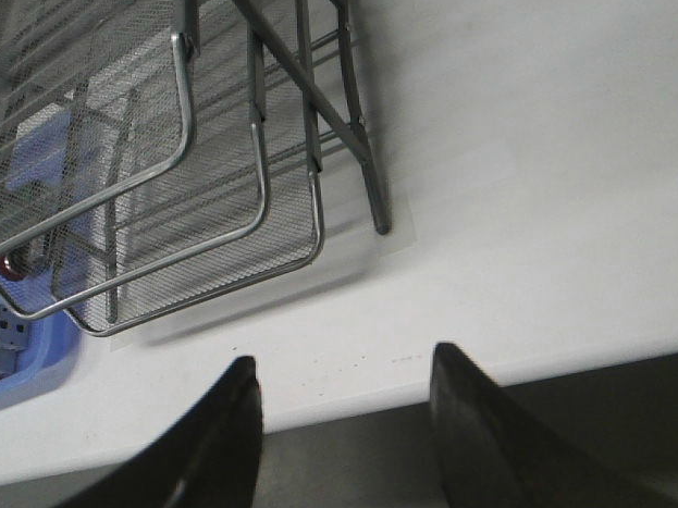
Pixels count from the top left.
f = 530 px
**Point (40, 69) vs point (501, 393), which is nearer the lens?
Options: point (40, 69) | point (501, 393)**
point (501, 393)

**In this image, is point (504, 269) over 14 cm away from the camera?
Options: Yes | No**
Yes

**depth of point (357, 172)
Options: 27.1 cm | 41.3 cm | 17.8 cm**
41.3 cm

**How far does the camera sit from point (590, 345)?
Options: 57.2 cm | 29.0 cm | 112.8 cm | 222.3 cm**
29.0 cm

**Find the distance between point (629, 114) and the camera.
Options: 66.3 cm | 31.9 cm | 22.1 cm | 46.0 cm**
31.9 cm

